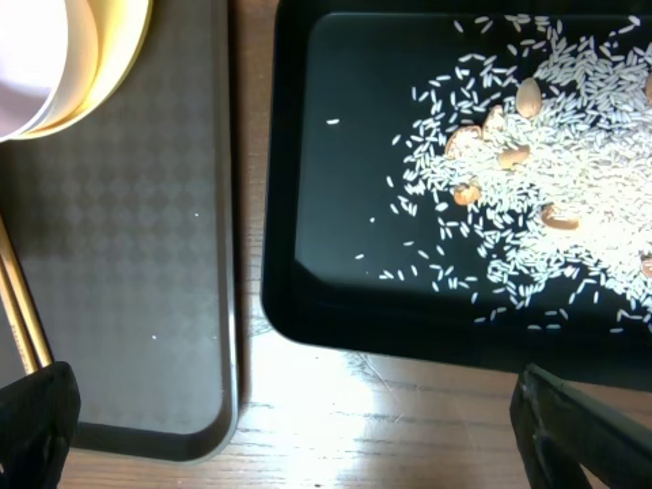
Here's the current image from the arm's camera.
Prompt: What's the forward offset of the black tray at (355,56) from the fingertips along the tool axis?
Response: Roughly 18.8 centimeters.

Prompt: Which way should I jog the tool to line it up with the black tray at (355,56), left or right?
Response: Right.

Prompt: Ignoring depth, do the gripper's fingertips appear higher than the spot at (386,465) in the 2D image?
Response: Yes.

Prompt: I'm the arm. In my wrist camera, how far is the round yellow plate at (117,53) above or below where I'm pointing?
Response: 6.6 centimeters up.

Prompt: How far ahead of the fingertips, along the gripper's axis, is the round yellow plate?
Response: Roughly 19.0 centimeters.

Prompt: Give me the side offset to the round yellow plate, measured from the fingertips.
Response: 9.6 centimeters to the left.

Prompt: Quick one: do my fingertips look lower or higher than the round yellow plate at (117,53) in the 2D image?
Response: Lower.

